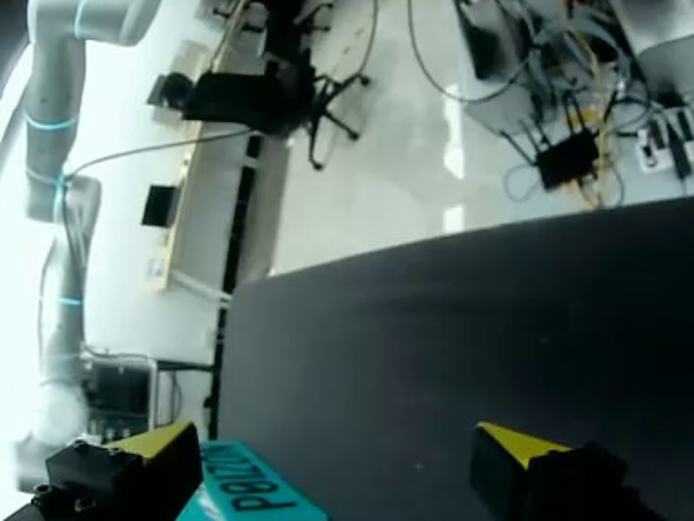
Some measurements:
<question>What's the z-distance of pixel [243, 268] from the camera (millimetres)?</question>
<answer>I'd say 3272 mm.</answer>
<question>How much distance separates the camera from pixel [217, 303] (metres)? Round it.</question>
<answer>Around 3.13 m.</answer>
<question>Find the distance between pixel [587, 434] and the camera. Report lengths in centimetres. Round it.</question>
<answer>Around 24 cm.</answer>
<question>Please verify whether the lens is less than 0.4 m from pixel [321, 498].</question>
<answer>no</answer>
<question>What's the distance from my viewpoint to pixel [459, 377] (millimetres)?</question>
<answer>368 mm from the camera.</answer>
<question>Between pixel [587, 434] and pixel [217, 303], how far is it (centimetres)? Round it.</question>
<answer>My estimate is 317 cm.</answer>
